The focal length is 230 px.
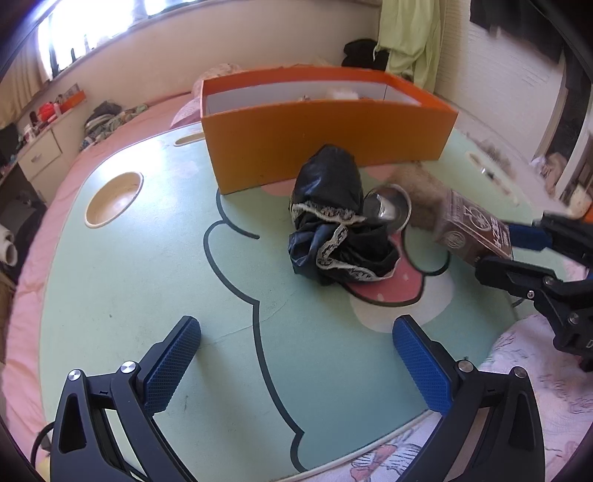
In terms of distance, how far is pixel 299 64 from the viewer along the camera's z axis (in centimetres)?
100.5

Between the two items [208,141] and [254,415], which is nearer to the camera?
[254,415]

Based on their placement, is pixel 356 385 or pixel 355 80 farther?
pixel 355 80

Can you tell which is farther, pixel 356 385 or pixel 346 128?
pixel 346 128

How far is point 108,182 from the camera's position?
18.4cm

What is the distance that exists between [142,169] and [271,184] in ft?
0.494

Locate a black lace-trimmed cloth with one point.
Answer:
[334, 226]

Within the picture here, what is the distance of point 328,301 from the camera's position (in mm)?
122

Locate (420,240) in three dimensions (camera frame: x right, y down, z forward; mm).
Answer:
(88, -9, 146)

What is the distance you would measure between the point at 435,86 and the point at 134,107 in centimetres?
160.3

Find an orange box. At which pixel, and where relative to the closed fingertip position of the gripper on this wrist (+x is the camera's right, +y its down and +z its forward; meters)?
[326, 130], offset (0.021, -0.120, 0.013)

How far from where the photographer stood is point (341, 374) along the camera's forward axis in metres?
0.100

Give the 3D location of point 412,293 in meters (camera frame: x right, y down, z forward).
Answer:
(0.070, 0.025, 0.124)

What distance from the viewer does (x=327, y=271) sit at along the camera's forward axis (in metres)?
0.112

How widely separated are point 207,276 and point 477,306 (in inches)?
7.01

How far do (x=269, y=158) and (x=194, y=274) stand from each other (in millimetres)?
93

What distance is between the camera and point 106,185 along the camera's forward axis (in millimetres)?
183

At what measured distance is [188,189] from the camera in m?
0.172

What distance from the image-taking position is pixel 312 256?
0.109 m

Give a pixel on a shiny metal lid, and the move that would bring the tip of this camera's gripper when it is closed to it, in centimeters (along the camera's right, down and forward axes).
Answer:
(389, 210), offset (5.6, -6.0, -0.2)
